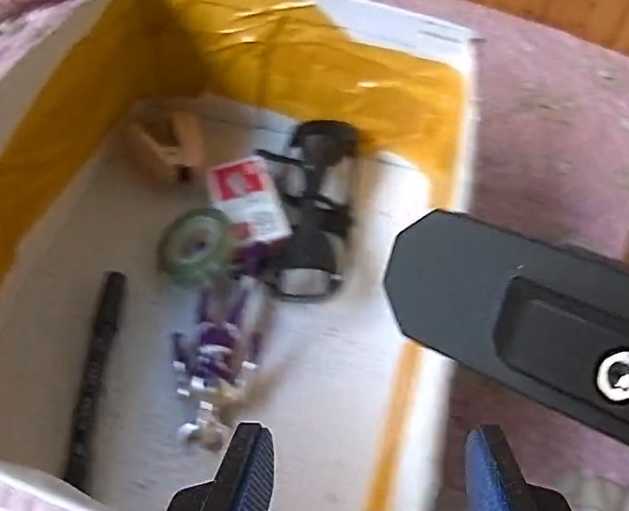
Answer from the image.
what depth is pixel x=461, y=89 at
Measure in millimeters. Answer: Around 328 millimeters
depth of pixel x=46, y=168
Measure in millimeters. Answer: Around 309 millimeters
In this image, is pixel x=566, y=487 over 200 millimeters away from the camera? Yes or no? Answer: Yes
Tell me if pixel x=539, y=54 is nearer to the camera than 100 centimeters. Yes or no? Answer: Yes
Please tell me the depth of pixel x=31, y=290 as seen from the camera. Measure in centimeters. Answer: Around 31.0 centimeters
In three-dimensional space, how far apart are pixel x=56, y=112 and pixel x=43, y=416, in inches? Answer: Around 6.6 inches
